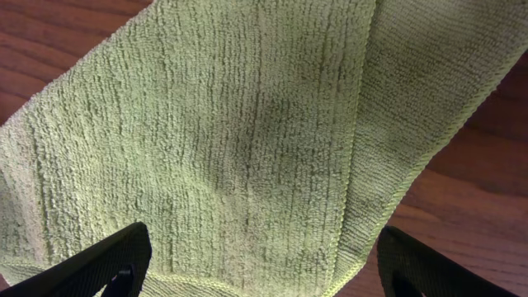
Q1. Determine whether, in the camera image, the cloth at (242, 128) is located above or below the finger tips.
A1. above

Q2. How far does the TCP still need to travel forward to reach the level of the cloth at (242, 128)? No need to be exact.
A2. 6 cm

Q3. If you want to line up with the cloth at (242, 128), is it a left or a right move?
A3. left

